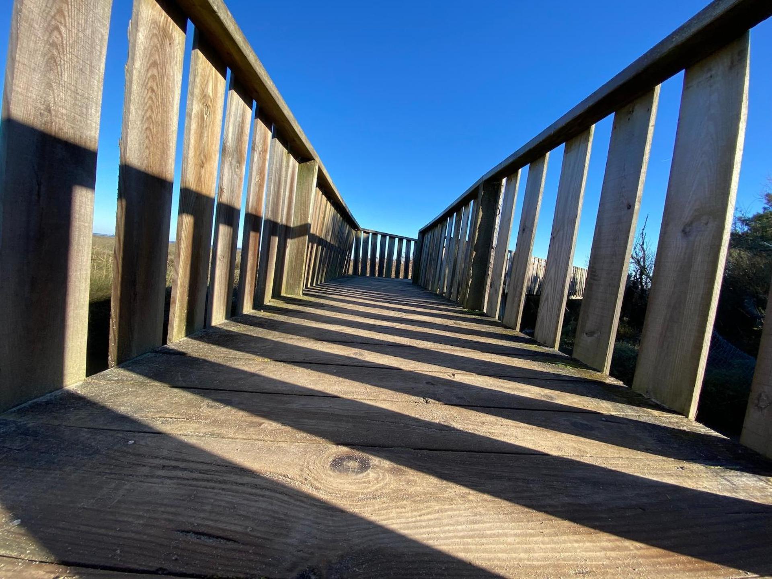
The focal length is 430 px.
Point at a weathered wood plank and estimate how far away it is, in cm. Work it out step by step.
Location: (695, 228)
Edge pixels: (664, 404), (732, 42)
Size in the image = sqrt((732 - 664)^2 + (404 - 42)^2) = 368 px
Actual size: about 88.0 cm
Depth = focal length * actual size / size in the image = 430 * 88.0 / 368 = 102.8 cm
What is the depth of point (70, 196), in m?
0.883
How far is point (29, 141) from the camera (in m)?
0.815
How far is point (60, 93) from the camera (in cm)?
85.1
